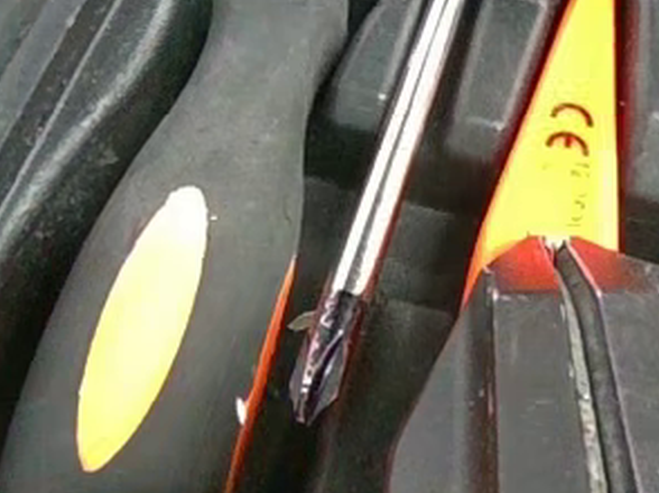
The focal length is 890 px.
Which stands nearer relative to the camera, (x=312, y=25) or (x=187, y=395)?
(x=187, y=395)

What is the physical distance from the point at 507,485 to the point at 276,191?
0.048m

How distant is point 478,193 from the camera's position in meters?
0.113

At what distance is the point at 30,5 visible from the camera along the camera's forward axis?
10.8 centimetres

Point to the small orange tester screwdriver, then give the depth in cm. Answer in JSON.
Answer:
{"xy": [552, 131], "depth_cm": 10.7}

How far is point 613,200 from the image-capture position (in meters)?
0.103

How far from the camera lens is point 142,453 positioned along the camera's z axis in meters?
0.086

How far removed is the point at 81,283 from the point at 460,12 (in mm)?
60

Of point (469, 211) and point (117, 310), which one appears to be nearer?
point (117, 310)

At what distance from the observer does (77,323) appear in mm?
92

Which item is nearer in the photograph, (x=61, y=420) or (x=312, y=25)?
(x=61, y=420)

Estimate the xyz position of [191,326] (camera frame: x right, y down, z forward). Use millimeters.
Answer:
(-13, 8, 91)

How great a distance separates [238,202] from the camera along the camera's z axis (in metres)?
0.099

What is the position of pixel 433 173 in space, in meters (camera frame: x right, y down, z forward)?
(0.013, -0.009, 0.113)

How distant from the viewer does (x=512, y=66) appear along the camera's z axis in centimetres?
11.4

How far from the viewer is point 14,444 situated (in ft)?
0.291

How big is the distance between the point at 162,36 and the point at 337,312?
0.042 meters
